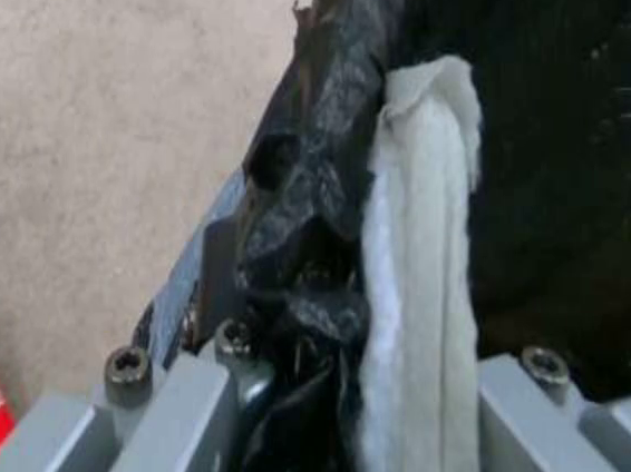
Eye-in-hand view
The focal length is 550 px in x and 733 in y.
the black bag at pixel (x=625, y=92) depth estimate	19 centimeters
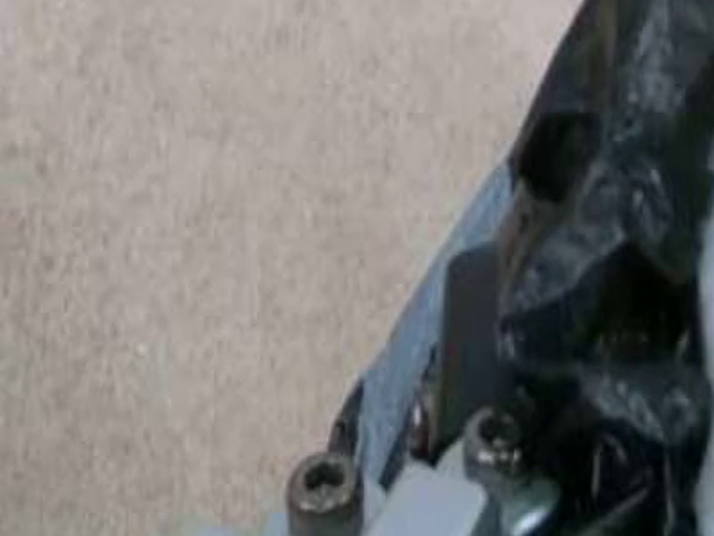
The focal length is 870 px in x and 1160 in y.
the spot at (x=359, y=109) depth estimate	61 centimeters
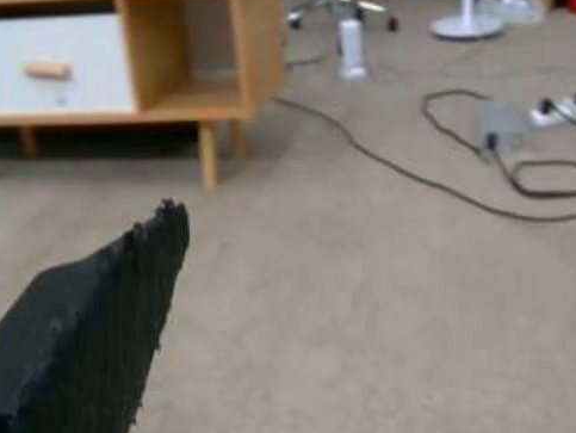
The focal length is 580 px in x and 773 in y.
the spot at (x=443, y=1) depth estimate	325 centimeters
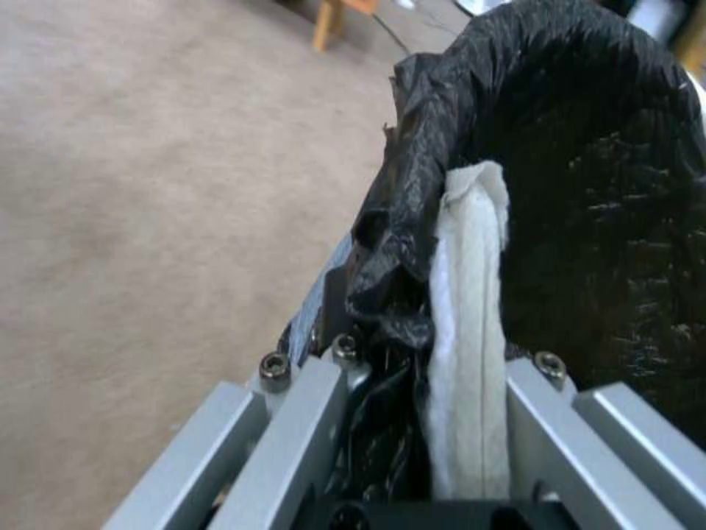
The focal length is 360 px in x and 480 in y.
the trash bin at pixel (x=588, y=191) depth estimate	18 centimeters
